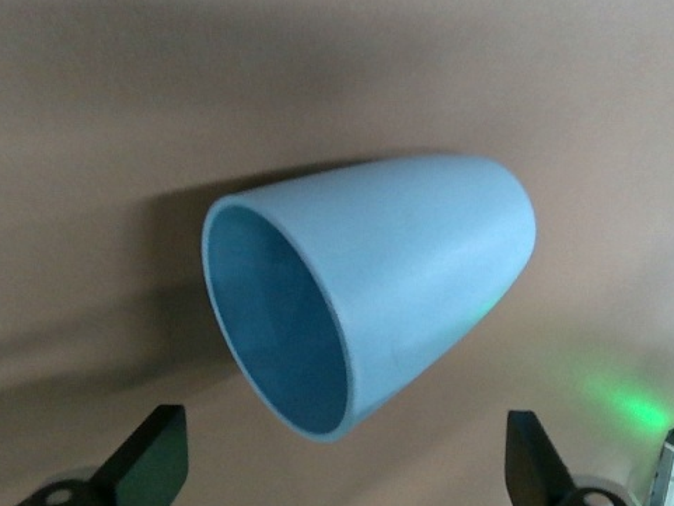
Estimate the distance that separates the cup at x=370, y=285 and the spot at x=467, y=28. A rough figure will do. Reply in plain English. Just about 13 centimeters.
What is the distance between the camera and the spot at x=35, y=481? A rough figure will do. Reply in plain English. 18 centimeters from the camera.
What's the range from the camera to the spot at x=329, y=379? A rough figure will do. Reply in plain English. 18 centimeters or so.
